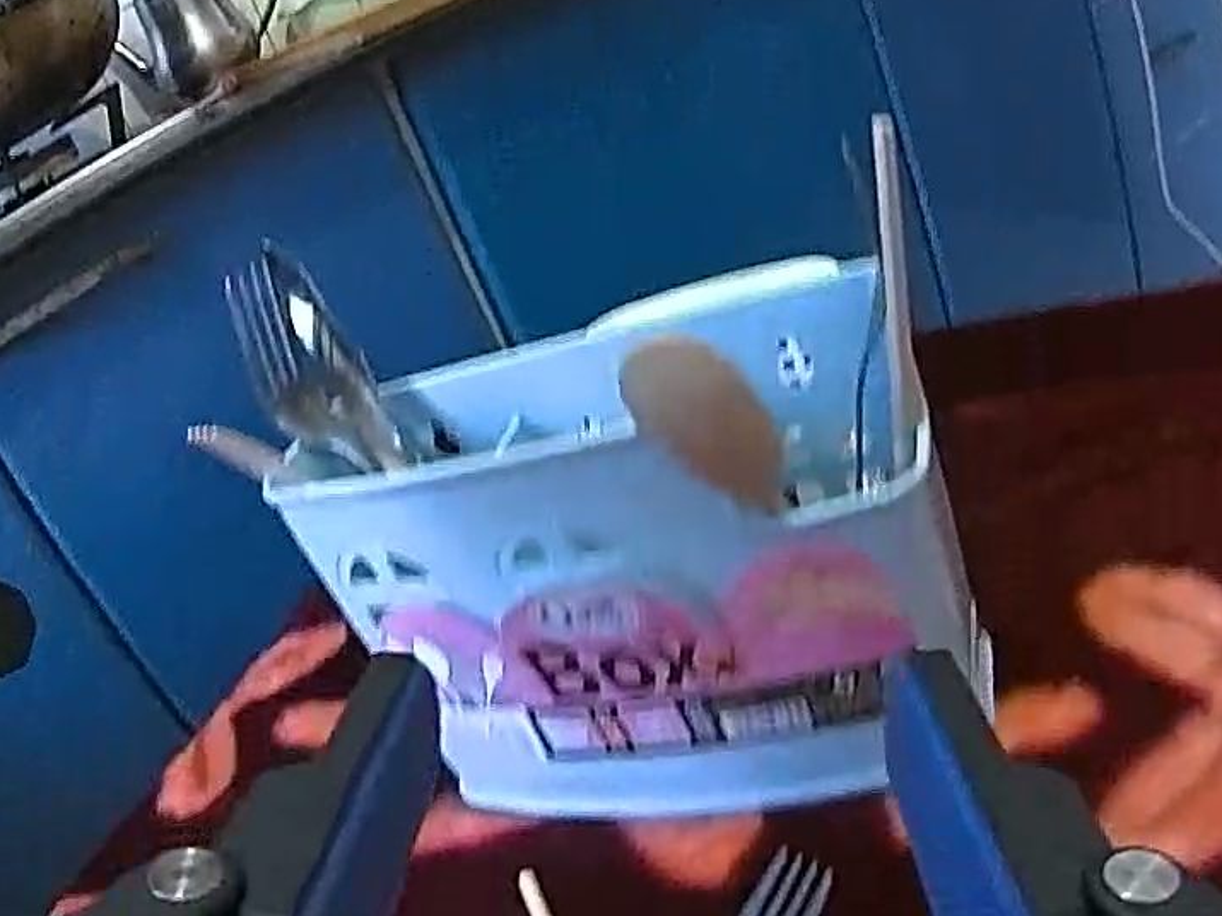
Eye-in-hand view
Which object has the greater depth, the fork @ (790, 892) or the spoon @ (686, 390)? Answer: The fork, it's more distant.
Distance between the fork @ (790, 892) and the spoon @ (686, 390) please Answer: Roughly 15.2cm.
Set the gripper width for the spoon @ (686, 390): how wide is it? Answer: Around 2.5cm across.
